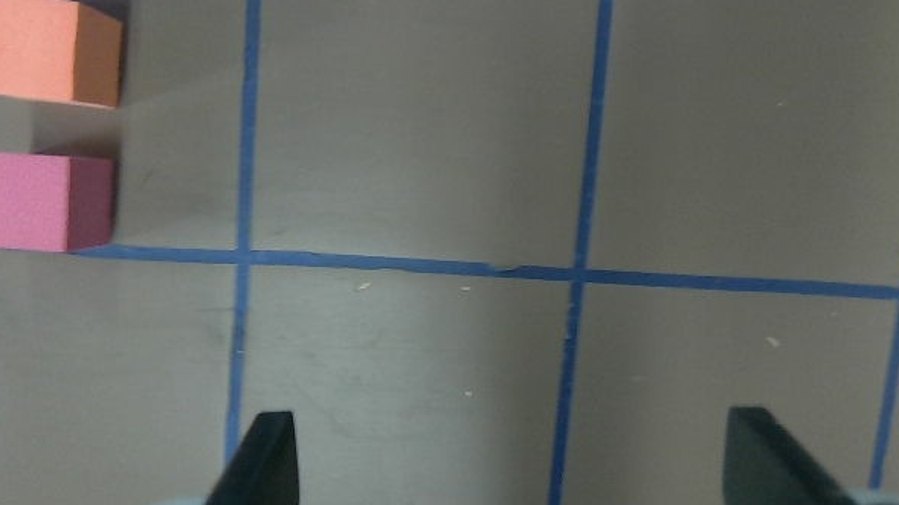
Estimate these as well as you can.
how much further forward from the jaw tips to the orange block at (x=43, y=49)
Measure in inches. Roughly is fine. approximately 11 in
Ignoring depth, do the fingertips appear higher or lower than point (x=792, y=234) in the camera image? lower
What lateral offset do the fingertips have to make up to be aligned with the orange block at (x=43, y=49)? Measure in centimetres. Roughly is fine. 27 cm to the left
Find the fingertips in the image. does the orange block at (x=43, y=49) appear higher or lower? higher
